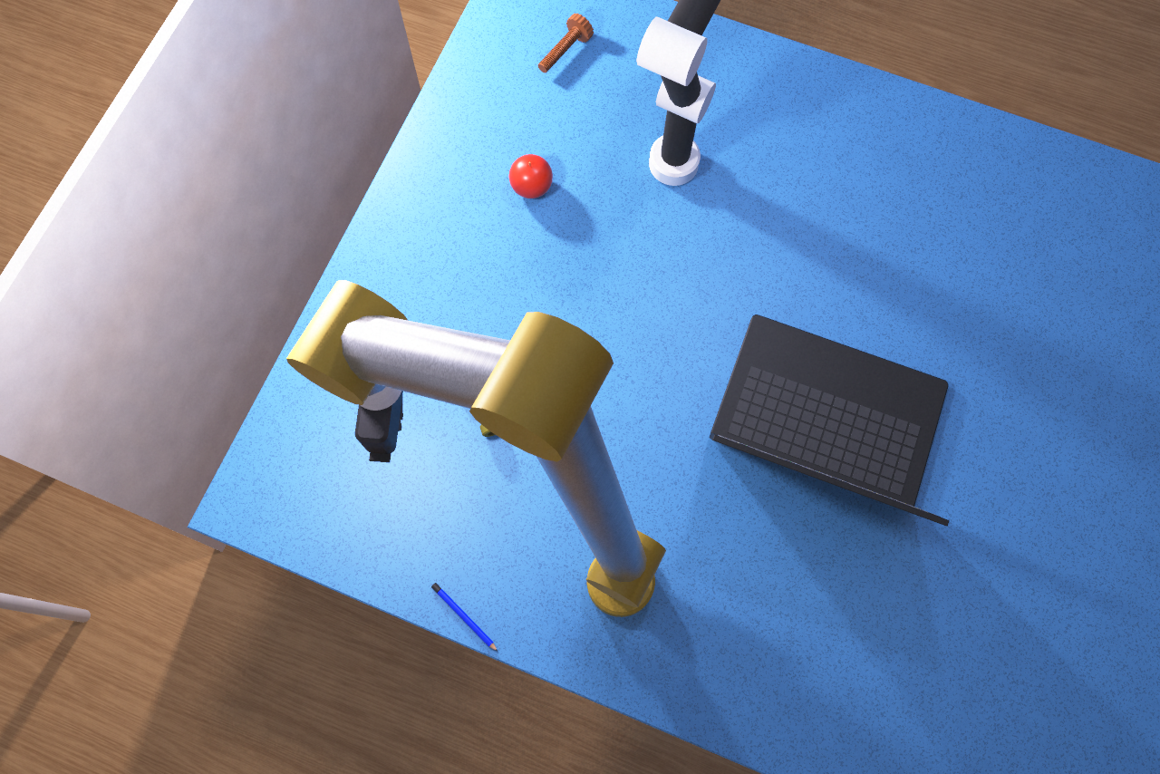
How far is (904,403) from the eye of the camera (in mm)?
1466

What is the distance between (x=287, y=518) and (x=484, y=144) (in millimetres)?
675

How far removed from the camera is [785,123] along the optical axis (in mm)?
1630

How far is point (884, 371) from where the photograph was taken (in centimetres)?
148.2

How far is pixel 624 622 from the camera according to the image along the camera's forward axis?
1379 millimetres

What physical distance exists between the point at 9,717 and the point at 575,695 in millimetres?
1227

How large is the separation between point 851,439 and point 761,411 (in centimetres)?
13.6

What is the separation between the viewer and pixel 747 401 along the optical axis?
4.813ft

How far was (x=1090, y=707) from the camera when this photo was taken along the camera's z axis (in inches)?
52.92

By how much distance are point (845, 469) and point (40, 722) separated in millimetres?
1805

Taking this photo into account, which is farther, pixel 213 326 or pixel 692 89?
pixel 213 326

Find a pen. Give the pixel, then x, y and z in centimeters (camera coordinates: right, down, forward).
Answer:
(464, 616), at (-16.1, 32.1, 137.2)

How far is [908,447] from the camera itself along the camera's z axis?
144.6 centimetres

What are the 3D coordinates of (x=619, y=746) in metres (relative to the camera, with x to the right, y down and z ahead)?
(0.085, 0.772, 2.112)

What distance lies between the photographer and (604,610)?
1353mm

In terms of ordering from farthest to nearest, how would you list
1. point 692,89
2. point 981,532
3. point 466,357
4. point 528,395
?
point 981,532 > point 692,89 > point 466,357 > point 528,395

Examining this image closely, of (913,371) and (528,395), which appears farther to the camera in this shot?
(913,371)

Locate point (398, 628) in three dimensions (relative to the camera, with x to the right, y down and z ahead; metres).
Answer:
(-0.404, 0.537, 2.188)
